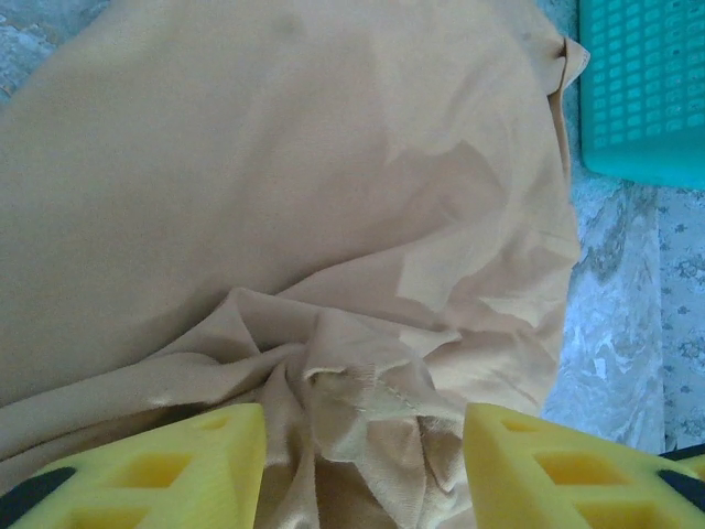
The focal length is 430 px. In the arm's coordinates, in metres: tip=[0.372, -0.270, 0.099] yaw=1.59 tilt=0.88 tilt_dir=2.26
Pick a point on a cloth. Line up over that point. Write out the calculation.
Cloth: at (294, 206)
Going straight down, the gripper lands at: (320, 412)
Offset right in the image ~ 0.025 m (measured in the arm's xy plane; from this camera angle, the point appears left of the landing spot)
Offset up in the image ~ 0.061 m
Image right, in the arm's axes = (cos(yaw), sin(yaw)) = (cos(1.59), sin(1.59)) = (-0.019, 1.000)
Image up, in the arm's axes = (-sin(yaw), cos(yaw)) = (-1.000, -0.019)
Move = offset right * image right + offset up * image up = 0.025 * (-0.019, 1.000) + 0.061 * (-1.000, -0.019) = (-0.061, 0.024) m
Goal = tip + move = (0.372, -0.270) + (-0.061, 0.024) = (0.311, -0.246) m
Length of the move = sqrt((-0.061)**2 + 0.024**2) = 0.066 m
Lined up already (within 0.02 m)? 0.066 >= 0.02, so no
